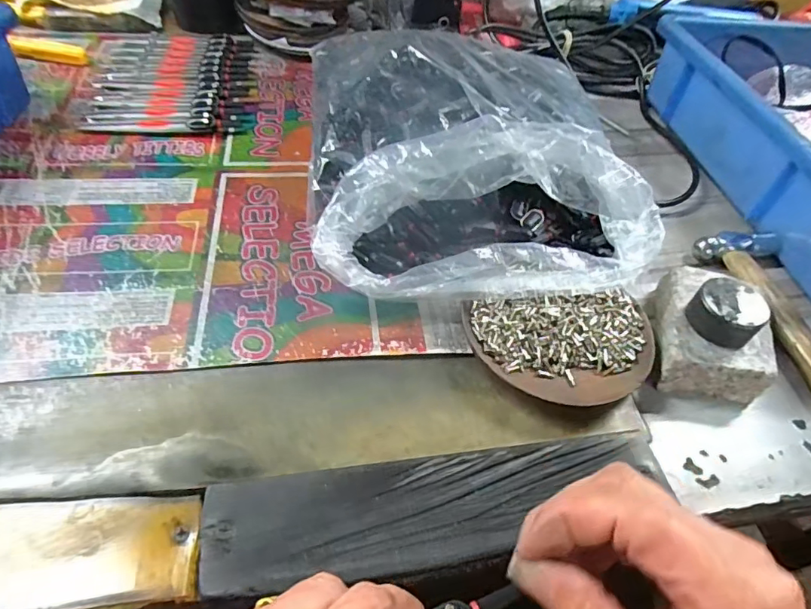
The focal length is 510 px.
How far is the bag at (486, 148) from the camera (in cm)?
39.2
